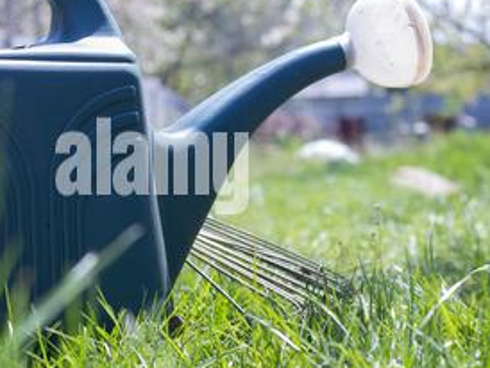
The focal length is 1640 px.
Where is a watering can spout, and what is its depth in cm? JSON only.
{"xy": [265, 88], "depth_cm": 153.0}
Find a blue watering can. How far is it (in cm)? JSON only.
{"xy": [38, 108], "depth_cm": 136.8}
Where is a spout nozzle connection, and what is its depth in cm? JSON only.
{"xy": [388, 38], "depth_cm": 152.4}
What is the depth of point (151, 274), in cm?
140.6
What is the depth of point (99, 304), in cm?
138.1
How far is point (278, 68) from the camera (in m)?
1.539
